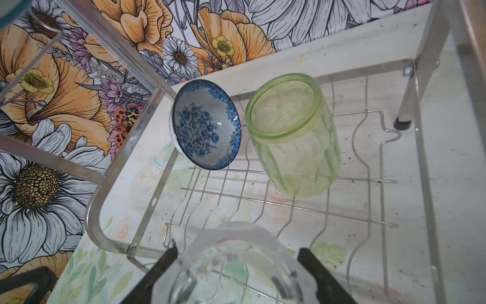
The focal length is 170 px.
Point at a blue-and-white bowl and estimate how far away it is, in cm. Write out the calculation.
Position in the image: (206, 126)
Endpoints: (175, 135), (237, 114)
Span in pixels = √((237 − 175)² + (135 − 114)²) = 65 px
Real span ≈ 10.3 cm
Distance from the camera = focal length × real span / span in pixels = 170 × 10.3 / 65 = 26.9 cm
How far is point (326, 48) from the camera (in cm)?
34.3
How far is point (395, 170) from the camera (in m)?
0.200
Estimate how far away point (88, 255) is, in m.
0.420
